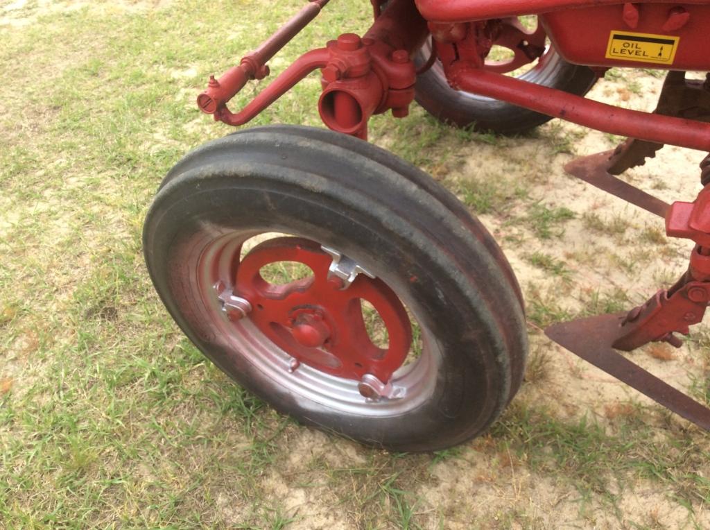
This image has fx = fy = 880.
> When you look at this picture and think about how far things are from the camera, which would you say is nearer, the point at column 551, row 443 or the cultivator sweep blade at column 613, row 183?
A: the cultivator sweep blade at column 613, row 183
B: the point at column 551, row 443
B
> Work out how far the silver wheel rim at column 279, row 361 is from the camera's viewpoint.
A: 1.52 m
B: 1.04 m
A
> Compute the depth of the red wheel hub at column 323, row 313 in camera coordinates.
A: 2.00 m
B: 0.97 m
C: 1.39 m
C
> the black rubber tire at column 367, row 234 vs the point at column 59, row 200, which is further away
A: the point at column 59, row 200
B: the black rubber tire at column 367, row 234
A
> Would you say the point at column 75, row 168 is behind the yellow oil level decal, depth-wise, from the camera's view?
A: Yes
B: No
A
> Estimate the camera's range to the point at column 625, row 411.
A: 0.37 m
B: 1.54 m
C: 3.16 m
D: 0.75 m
B
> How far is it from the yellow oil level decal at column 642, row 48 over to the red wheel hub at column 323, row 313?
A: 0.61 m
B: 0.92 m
A
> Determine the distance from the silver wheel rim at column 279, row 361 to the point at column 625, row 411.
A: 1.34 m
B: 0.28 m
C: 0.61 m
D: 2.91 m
C
